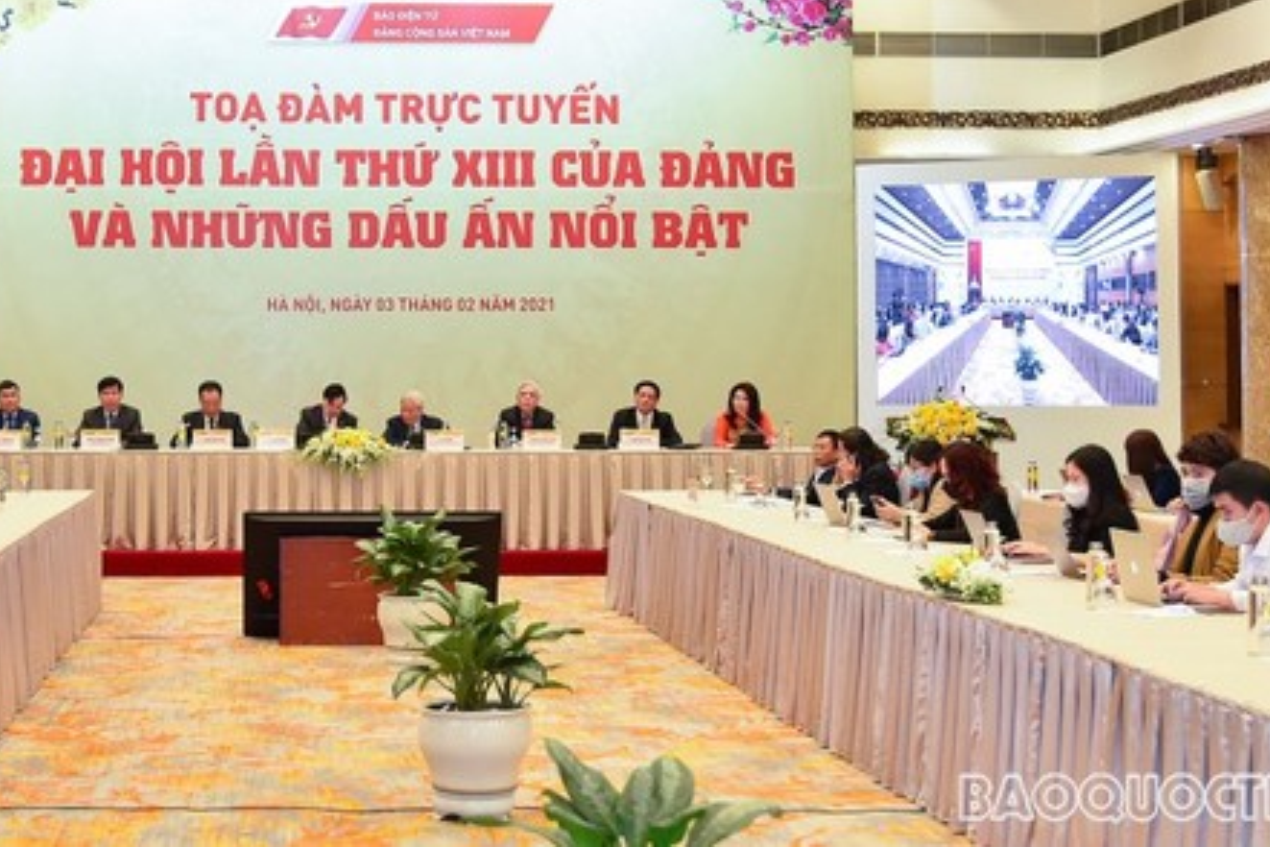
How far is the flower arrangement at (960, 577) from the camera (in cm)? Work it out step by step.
Edge pixels: (916, 570), (1005, 585)
Physical span: about 25.1 cm
Span in the image = sqrt((1005 - 916)^2 + (585 - 570)^2) = 90 px
Focal length: about 2170 px
Depth = focal length * physical span / span in the image = 2170 * 25.1 / 90 = 605.2 cm
